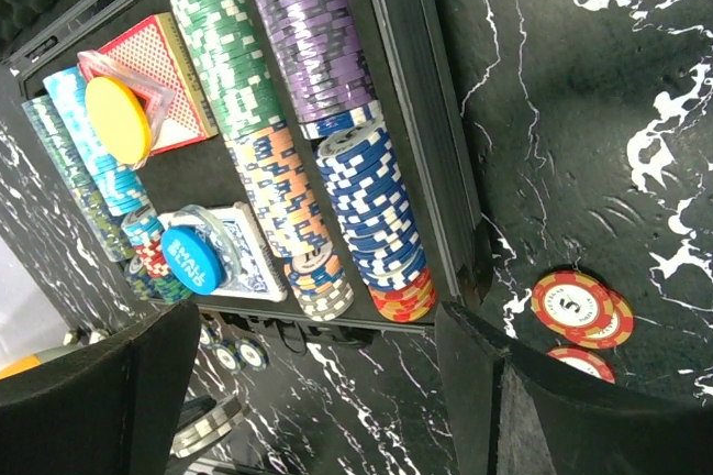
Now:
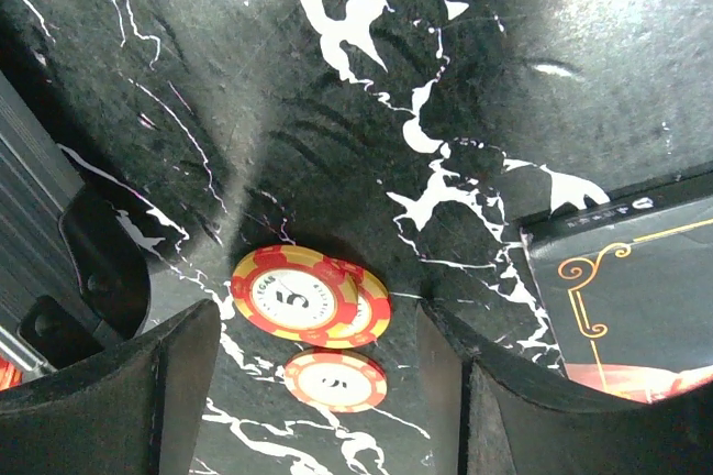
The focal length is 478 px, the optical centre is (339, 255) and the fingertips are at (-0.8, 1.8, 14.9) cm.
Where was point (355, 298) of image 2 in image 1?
[611, 313]
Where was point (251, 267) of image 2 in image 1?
[551, 280]
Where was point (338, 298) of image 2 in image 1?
[601, 310]
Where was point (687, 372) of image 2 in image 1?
out of view
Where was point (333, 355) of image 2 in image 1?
[582, 352]
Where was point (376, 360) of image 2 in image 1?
[611, 364]
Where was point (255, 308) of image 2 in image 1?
[543, 306]
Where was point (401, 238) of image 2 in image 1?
[652, 281]
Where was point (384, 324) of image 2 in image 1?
[625, 336]
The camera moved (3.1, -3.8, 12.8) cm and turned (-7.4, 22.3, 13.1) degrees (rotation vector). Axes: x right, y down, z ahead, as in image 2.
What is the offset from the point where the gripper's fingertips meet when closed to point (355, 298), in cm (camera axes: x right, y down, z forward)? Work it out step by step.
Match in image 1: (611, 313)
Lens distortion: small
Corrected for the turn = (611, 313) rotated by (7.4, -22.3, -13.1) degrees = (400, 212)
Parallax in y = 212 - 298 = -86 px
Pixels from centre = 212 - 255 = -43 px
Depth = (focal length * move down - pixels from centre * move ahead) / parallax = (478 * (-3.8) - (-43) * 12.8) / (-86) = (-1816.4 - (-550.4)) / (-86) = -1266 / (-86) = 14.7 cm
Right of the camera = (x - centre x) * depth / focal length = (355 - 339) * 14.7 / 478 = 0.5 cm
Down from the camera = (y - centre y) * depth / focal length = (298 - 255) * 14.7 / 478 = 1.3 cm
Offset = (right, down, depth) - fingertips = (0.5, 1.3, 14.7) - (-0.8, 1.8, 14.9) = (1.3, -0.5, -0.2) cm
Would the fingertips close on that exact spot? yes
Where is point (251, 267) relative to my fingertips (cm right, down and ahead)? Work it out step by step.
Match in image 1: (551, 280)
Lens distortion: small
Corrected for the turn = (551, 280) rotated by (7.4, -22.3, -13.1) degrees = (348, 194)
Parallax in x = 348 - 251 = 97 px
Pixels from centre = 348 - 339 = 9 px
Depth = (focal length * move right - pixels from centre * move ahead) / parallax = (478 * 3.1 - 9 * 12.8) / 97 = (1481.8 - 115.2) / 97 = 1366.6 / 97 = 14.1 cm
Right of the camera = (x - centre x) * depth / focal length = (251 - 339) * 14.1 / 478 = -2.6 cm
Down from the camera = (y - centre y) * depth / focal length = (267 - 255) * 14.1 / 478 = 0.4 cm
Offset = (right, down, depth) - fingertips = (-2.6, 0.4, 14.1) - (-0.8, 1.8, 14.9) = (-1.8, -1.4, -0.8) cm
Would the fingertips close on that exact spot? maybe
